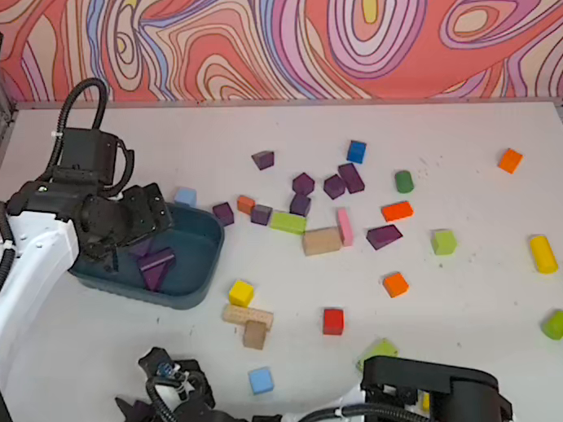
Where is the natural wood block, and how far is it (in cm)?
(316, 242), 101.0 cm
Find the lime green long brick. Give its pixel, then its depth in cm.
(291, 222), 104.3 cm
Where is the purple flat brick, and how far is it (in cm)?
(379, 237), 101.8 cm
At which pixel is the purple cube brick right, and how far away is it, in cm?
(353, 180), 109.6 cm
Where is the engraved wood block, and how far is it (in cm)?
(236, 314), 92.2 cm
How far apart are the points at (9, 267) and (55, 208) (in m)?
0.084
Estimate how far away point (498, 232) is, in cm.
101.7
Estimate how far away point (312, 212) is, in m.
1.063
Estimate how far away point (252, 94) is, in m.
1.262
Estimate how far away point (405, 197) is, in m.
1.070
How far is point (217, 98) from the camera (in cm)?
126.1
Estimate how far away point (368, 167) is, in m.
1.128
